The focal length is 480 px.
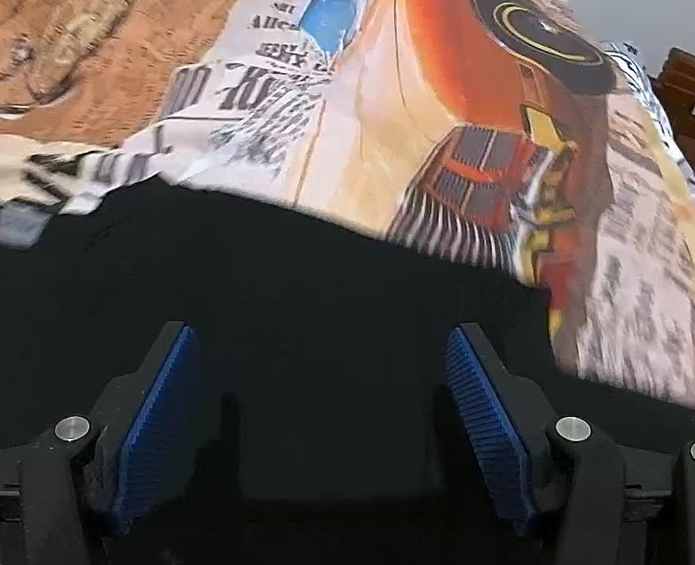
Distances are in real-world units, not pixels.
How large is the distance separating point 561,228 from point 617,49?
30.6 cm

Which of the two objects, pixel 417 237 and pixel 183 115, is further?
pixel 183 115

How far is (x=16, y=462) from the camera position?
0.212ft

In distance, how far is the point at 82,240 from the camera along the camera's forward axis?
193mm

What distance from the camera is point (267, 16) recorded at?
14.11 inches

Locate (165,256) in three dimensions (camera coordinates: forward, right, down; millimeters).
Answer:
(183, -72, -9)

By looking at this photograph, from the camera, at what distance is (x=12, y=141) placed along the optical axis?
282 mm

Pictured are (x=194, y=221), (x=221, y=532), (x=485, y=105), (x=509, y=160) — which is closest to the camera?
(x=221, y=532)

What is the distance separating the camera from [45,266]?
18.3 cm

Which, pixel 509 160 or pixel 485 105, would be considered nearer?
pixel 509 160

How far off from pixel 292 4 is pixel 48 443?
1.346 ft

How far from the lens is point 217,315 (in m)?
0.167

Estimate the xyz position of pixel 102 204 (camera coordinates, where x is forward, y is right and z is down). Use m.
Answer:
(0.210, -0.117, -0.035)

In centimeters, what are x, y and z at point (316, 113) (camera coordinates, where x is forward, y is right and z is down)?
(24.7, -1.6, -9.0)

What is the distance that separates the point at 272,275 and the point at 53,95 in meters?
0.310

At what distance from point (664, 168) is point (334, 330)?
1.039ft

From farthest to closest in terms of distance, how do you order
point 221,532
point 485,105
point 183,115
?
point 485,105, point 183,115, point 221,532

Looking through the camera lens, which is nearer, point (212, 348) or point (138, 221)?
point (212, 348)

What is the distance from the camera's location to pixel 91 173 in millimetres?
234

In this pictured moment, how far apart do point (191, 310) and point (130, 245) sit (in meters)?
0.047

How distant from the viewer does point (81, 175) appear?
0.234 metres

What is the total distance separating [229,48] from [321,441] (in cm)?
30.9

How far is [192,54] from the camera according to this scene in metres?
0.329
